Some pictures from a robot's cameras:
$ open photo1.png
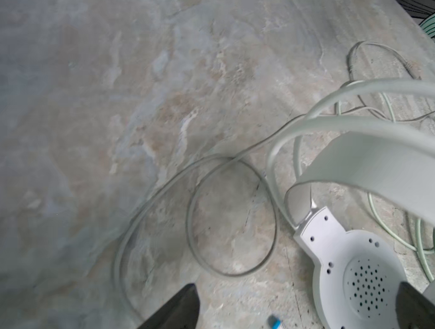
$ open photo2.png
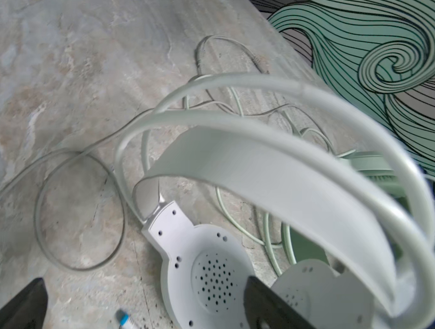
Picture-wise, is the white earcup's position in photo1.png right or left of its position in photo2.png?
right
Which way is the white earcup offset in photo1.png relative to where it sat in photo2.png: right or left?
right
